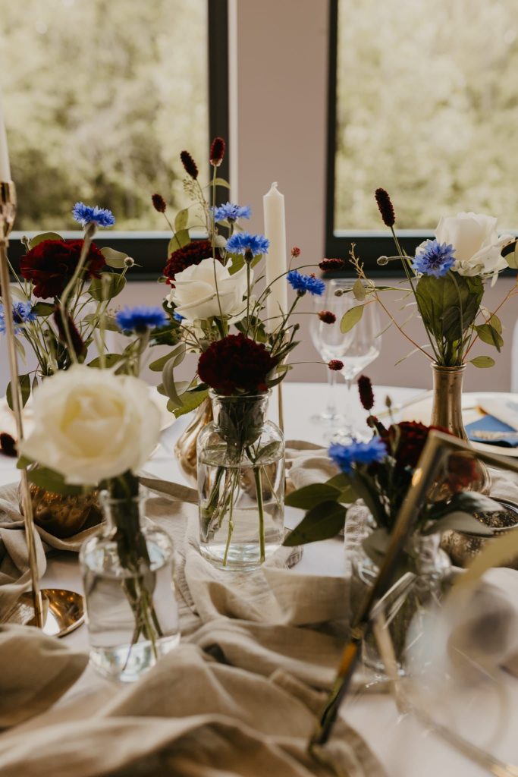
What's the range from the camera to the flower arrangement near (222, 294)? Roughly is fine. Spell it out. Eighty-six centimetres.
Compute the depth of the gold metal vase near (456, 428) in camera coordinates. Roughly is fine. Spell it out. Ninety-seven centimetres.
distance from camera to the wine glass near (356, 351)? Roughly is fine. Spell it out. One hundred thirty-one centimetres.
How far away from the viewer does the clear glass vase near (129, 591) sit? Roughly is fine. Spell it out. Seventy-four centimetres.
